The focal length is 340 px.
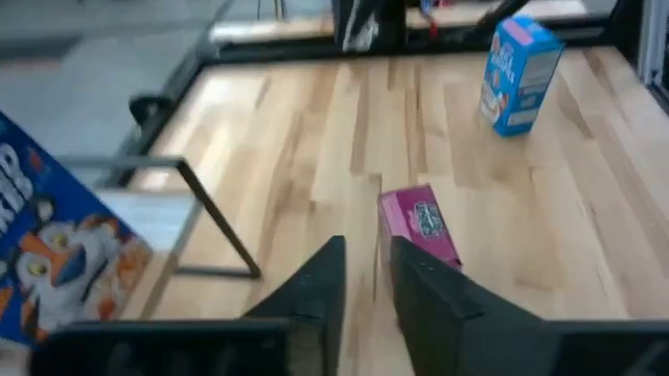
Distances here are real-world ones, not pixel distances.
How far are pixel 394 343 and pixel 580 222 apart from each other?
23.8cm

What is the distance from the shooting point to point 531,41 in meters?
0.359

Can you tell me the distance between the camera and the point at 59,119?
216.5 centimetres

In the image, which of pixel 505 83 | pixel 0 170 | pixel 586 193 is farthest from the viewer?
pixel 505 83

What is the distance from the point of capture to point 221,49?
67.8 cm

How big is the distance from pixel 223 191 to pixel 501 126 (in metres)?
0.377

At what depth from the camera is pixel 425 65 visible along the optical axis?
579 mm

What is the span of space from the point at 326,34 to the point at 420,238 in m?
0.548

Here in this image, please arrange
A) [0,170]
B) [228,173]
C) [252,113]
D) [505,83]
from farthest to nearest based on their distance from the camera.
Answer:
[252,113] > [228,173] > [505,83] > [0,170]

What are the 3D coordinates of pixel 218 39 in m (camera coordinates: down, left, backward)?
(-0.319, 0.248, -0.705)

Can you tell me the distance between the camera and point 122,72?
96.72 inches

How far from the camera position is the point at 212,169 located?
1.578 feet

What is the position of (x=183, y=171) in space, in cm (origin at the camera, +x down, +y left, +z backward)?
(-1.3, 10.5, -23.0)

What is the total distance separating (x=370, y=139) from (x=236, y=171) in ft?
0.634

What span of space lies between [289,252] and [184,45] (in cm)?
278.9

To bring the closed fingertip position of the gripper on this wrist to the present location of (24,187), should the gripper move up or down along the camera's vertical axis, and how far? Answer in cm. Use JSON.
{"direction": "up", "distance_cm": 2.1}

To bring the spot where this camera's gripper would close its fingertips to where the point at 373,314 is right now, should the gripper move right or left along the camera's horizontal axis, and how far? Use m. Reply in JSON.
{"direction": "right", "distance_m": 0.025}

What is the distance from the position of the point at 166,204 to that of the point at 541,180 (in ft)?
1.307

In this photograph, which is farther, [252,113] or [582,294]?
[252,113]

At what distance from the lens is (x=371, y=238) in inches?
14.90

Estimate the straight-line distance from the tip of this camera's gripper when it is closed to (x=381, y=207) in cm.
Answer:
15.5

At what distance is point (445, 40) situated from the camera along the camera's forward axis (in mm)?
580

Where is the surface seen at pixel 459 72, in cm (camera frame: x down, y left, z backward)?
(-19.5, -20.0, -55.4)

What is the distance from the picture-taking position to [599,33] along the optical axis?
21.52 inches

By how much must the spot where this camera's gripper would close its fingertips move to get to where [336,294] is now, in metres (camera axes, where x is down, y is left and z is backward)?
(0.002, 0.010, 0.041)

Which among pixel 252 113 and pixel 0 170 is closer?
pixel 0 170
